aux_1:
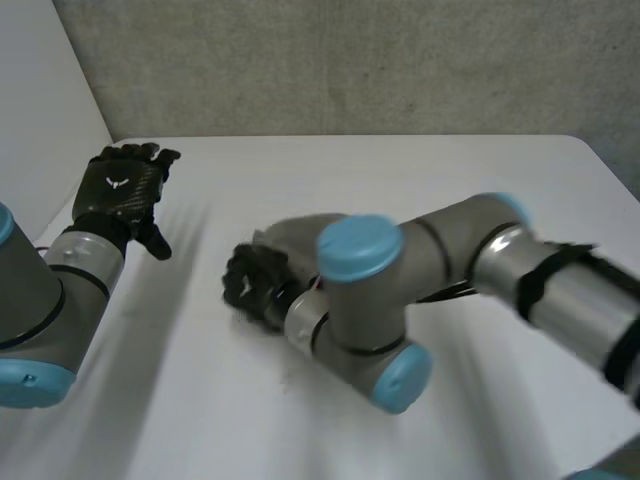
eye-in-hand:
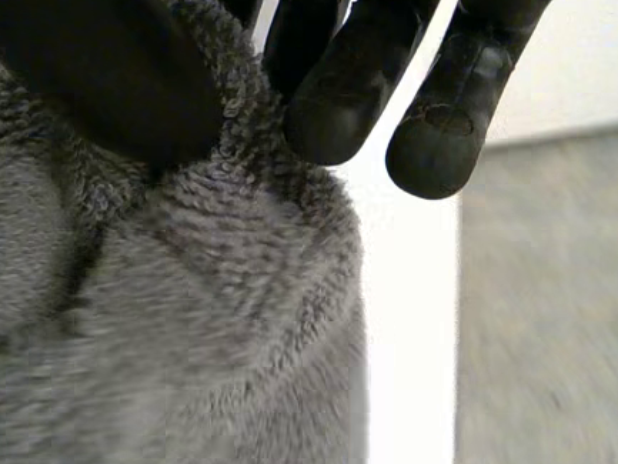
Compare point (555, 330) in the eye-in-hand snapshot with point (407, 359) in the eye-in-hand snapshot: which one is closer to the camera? Point (407, 359) in the eye-in-hand snapshot.
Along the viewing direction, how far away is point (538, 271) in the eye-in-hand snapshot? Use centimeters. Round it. 69 cm.
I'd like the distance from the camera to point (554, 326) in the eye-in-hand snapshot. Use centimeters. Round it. 65 cm.
